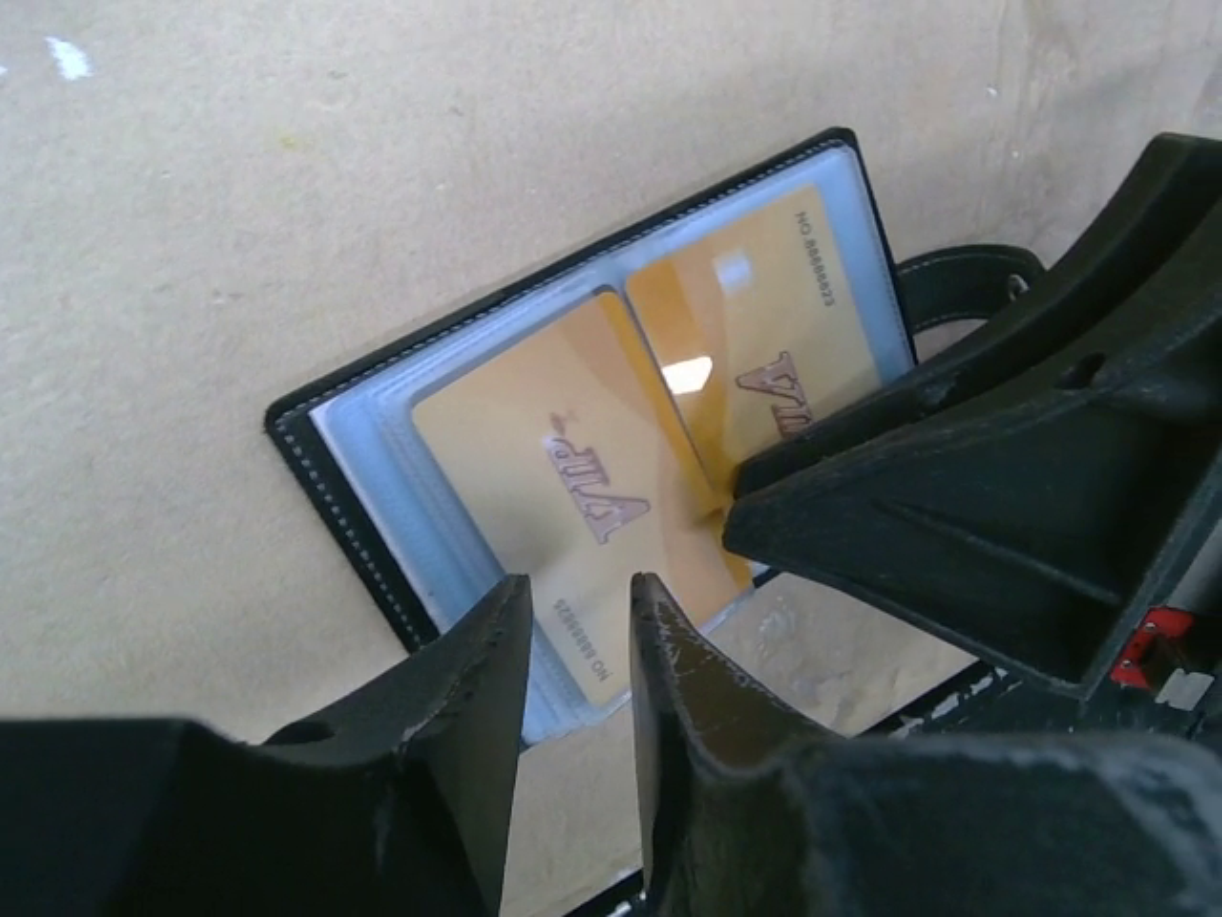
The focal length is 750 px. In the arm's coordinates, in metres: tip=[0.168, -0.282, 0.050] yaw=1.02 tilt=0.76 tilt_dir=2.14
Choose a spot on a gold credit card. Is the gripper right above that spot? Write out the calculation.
Gold credit card: pixel (558, 440)
Spot straight below the gripper: (539, 553)
Error right in the picture ≈ 0.005 m
Error up in the picture ≈ 0.026 m
Picture right, in the arm's axes = (cos(yaw), sin(yaw)) = (cos(1.02), sin(1.02)) = (0.523, 0.852)
Picture up, in the arm's axes = (-sin(yaw), cos(yaw)) = (-0.852, 0.523)
Move = error right × picture right + error up × picture up = 0.005 × (0.523, 0.852) + 0.026 × (-0.852, 0.523) = (-0.020, 0.018) m
Target = tip + move = (0.168, -0.282) + (-0.020, 0.018) = (0.148, -0.264) m
Length of the move = √((-0.020)² + 0.018²) = 0.027 m
Lined up (within 0.02 m)? 0.027 ≥ 0.02, so no
